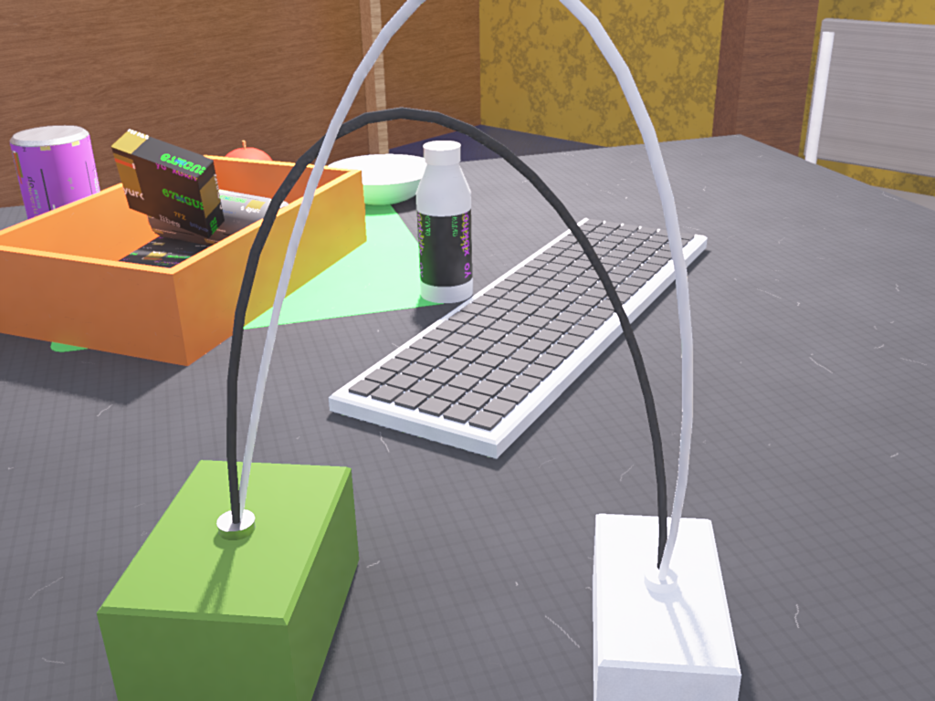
Compare the bowl at column 387, row 173 with the bottle at column 444, row 226: which one is closer to the camera?
The closer one is the bottle.
The keyboard at column 515, row 341 or point column 572, row 148: which one is farther away from the camera?
That's point column 572, row 148.
How far is it from the bowl at column 387, row 173 over to the bottle at column 444, row 226? A rough figure will do.
382 millimetres or so.
So how far away from us is the box at column 169, row 183 in this picture? A rough figure will do.
802 millimetres or so.
